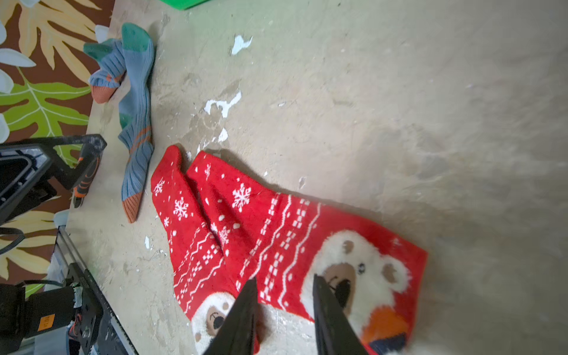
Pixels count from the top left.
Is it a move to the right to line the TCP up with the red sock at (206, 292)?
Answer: No.
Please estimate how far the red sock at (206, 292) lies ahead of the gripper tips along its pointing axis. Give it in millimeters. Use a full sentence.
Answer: The forward offset of the red sock at (206, 292) from the gripper's fingertips along the gripper's axis is 58 mm.
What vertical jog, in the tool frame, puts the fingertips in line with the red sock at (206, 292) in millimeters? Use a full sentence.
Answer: From the hand camera's perspective, the red sock at (206, 292) is offset from the gripper centerline by 85 mm down.
